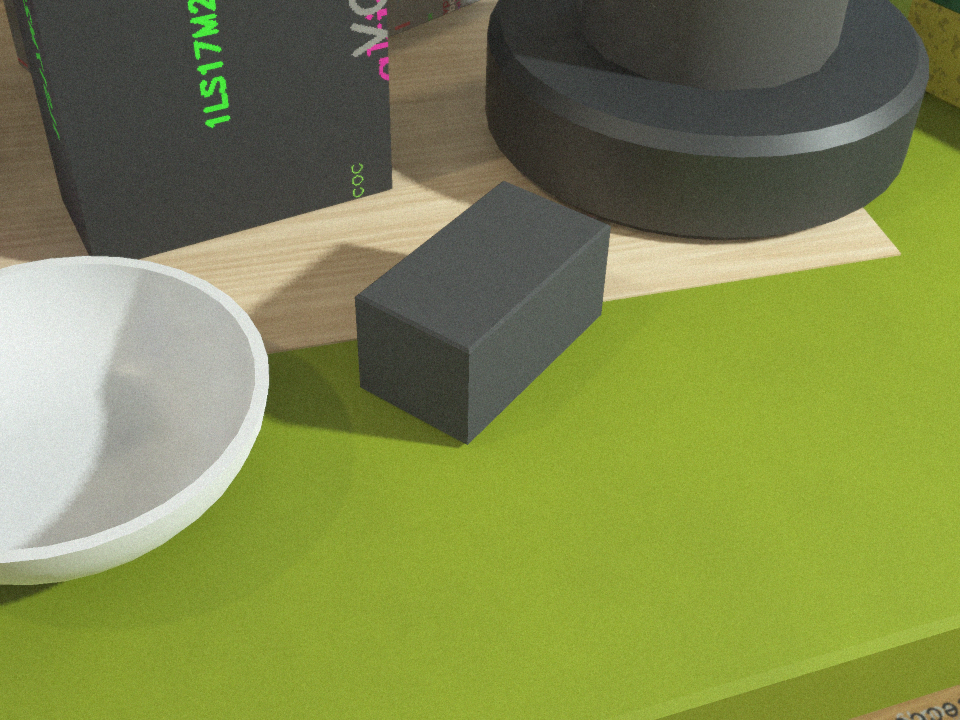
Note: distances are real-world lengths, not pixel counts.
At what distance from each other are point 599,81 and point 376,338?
0.11 m

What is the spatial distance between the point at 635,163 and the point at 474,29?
13.3cm

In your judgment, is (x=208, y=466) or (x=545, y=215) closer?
(x=208, y=466)

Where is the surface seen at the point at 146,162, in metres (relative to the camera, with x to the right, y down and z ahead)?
(-0.088, -0.052, 0.334)

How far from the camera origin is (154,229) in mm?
348

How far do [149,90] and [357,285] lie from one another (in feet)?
0.24

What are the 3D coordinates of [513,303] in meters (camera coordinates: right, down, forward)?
(0.008, -0.013, 0.294)

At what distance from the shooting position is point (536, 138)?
36.8 centimetres

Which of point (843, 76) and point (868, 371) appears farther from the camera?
point (843, 76)

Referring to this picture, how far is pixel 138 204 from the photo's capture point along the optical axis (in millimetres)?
341

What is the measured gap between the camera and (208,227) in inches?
14.04

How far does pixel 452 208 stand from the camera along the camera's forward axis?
14.73 inches

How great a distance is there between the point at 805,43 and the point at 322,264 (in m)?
0.15

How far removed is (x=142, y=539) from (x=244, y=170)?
0.444 feet

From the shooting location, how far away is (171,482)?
0.939ft

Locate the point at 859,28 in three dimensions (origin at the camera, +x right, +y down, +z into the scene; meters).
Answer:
(0.117, -0.102, 0.389)

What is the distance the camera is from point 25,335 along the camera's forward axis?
1.007 feet

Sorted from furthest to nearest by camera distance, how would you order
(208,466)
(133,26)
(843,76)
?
(843,76) → (133,26) → (208,466)

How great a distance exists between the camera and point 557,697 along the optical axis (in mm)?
252

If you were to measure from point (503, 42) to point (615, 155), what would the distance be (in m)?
0.06

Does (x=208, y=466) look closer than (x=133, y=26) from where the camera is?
Yes

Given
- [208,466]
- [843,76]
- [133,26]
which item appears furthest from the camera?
[843,76]

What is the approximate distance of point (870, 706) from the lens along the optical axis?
280mm
